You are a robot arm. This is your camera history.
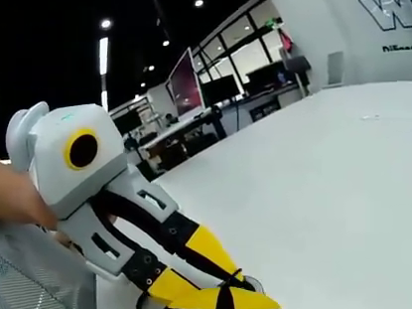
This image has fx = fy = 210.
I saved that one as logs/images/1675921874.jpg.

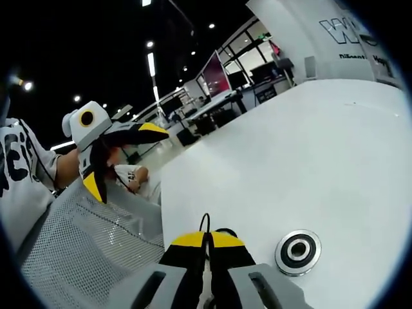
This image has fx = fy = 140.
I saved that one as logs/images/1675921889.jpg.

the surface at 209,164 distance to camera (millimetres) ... 342
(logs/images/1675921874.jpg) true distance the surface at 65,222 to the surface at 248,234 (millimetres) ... 171
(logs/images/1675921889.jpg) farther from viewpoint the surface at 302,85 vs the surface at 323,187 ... surface at 302,85
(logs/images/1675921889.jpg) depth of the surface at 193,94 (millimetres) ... 4322
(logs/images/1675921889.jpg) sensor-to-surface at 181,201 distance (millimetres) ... 266
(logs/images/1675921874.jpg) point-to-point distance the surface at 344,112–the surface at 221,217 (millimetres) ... 435
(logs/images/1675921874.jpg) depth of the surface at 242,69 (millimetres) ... 3702
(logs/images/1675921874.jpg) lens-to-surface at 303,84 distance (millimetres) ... 2166
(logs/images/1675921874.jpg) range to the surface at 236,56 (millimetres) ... 3670
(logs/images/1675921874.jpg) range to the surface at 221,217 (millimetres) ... 258
